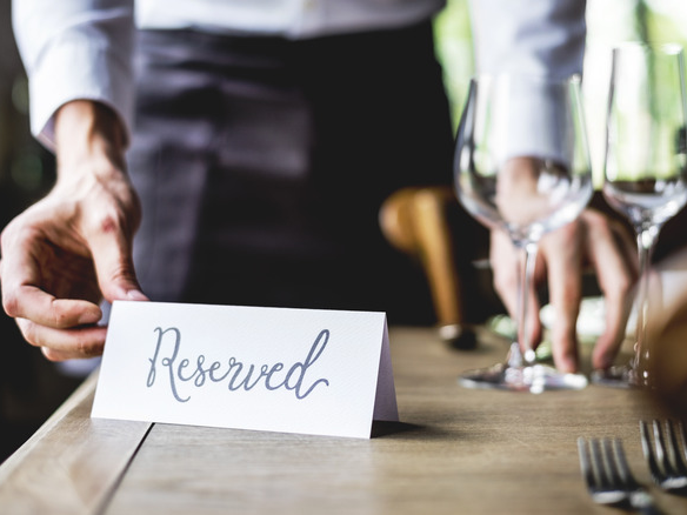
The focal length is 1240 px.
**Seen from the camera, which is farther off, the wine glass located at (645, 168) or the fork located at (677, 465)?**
The wine glass is the more distant one.

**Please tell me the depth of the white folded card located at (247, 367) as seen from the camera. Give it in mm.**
That's 740 mm.

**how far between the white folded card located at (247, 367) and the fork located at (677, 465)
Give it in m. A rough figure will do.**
Around 0.26 m, point to point.

